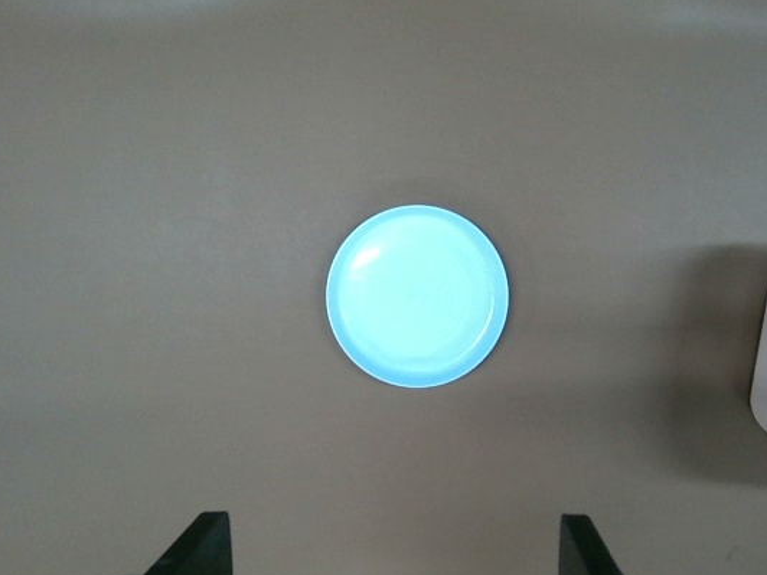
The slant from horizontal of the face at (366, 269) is 8°.
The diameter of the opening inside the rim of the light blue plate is 6.8 inches.
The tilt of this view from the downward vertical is 5°.
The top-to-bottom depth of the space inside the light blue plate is 0.5 inches.
